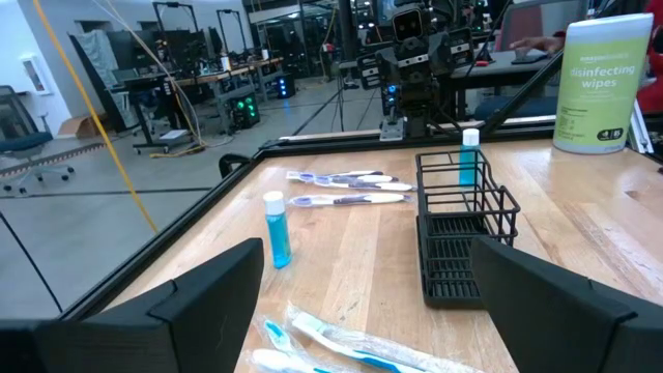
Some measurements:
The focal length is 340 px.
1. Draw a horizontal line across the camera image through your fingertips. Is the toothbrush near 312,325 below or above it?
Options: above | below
below
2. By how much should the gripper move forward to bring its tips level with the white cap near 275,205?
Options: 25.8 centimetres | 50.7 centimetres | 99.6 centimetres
25.8 centimetres
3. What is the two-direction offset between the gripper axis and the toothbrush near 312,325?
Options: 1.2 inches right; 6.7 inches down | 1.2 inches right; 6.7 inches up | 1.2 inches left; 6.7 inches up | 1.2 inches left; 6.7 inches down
1.2 inches left; 6.7 inches down
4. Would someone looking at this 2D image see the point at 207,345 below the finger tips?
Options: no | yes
yes
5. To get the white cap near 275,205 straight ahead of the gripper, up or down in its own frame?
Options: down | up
down
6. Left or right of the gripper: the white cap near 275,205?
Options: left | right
left
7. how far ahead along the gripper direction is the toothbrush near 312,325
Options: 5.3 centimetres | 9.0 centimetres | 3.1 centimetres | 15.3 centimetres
15.3 centimetres
